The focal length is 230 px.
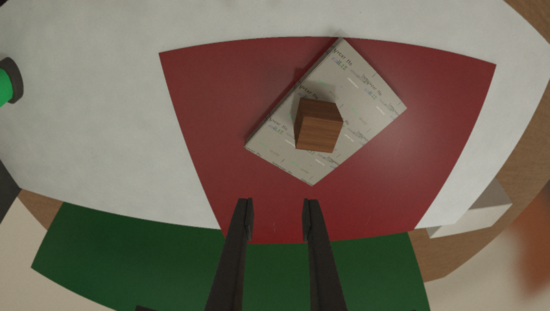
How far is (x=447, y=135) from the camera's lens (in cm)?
28.5

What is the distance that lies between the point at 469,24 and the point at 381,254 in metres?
0.698

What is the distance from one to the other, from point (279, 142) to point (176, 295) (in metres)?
0.551

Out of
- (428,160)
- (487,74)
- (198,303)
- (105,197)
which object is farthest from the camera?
(198,303)

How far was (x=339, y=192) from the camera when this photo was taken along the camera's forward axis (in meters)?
0.367

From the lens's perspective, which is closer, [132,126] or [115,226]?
[132,126]

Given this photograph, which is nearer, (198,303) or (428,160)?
(428,160)

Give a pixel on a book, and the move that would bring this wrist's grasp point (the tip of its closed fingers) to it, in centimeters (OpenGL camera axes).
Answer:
(353, 101), offset (8.6, 9.1, -11.2)

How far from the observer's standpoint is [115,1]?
0.169m

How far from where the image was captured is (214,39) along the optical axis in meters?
0.212

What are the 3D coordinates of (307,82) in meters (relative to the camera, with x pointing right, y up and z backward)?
(0.034, 0.077, -0.230)

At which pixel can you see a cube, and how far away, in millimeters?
(317, 126), 217 millimeters

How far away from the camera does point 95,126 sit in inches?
11.01

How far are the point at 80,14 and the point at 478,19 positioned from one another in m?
0.494

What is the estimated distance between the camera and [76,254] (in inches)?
20.74

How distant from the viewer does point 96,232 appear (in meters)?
0.611

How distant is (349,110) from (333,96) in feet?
0.092

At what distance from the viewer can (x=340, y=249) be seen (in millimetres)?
674

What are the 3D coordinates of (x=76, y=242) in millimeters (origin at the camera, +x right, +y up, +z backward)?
(-720, -316, -560)
